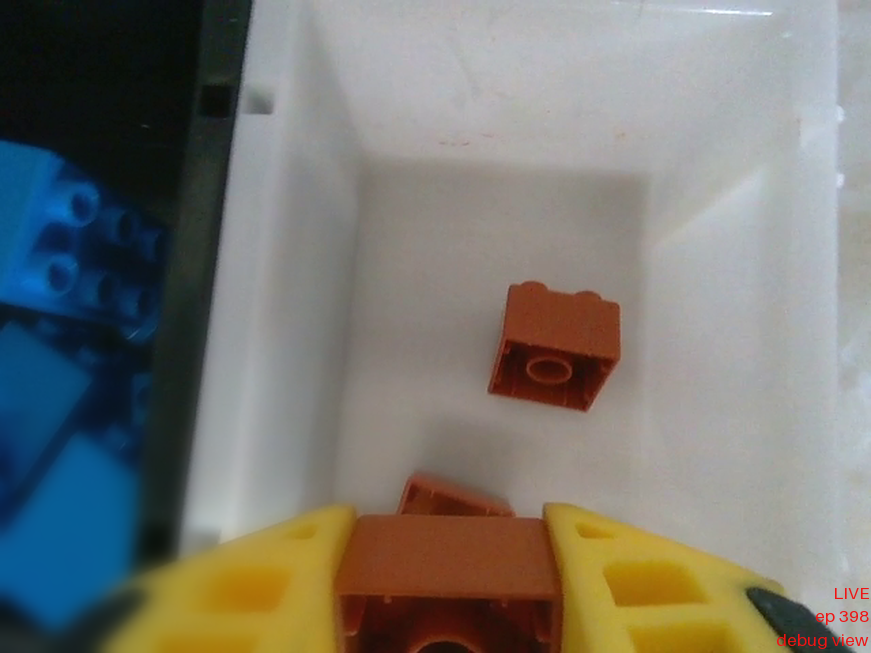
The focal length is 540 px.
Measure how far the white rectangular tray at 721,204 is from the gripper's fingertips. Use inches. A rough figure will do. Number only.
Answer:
4
